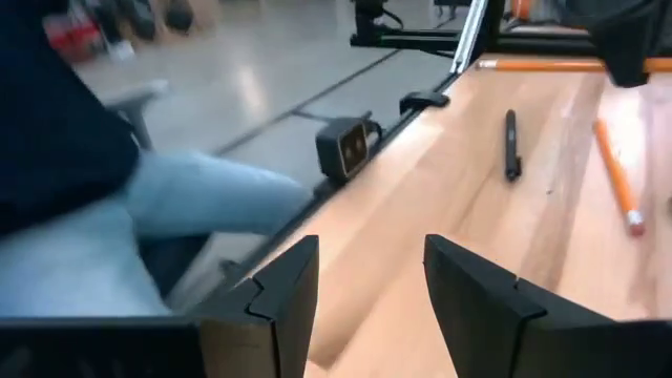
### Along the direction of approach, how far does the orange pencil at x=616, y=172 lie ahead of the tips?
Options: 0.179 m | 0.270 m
0.179 m

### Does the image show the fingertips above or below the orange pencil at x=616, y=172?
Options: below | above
below

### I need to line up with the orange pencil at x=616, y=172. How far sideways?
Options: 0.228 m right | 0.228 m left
0.228 m right

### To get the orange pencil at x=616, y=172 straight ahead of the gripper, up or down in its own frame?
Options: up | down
down

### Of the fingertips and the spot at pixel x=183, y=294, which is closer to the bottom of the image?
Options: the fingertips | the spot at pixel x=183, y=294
the spot at pixel x=183, y=294

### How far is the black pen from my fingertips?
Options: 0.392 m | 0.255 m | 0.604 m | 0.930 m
0.255 m

